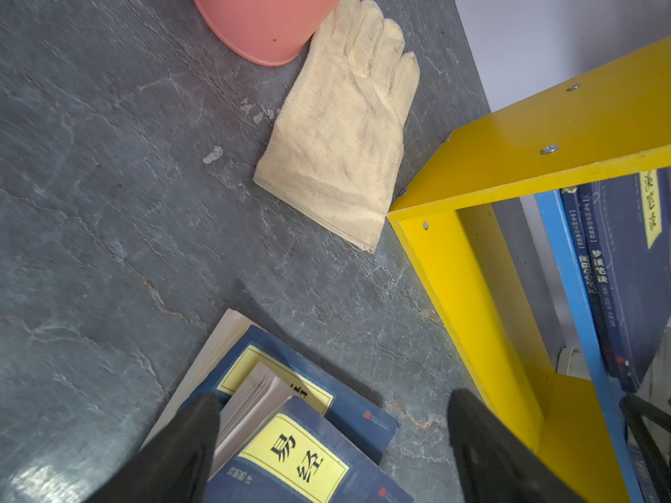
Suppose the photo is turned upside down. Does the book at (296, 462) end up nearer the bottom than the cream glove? no
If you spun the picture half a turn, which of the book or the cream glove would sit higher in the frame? the book
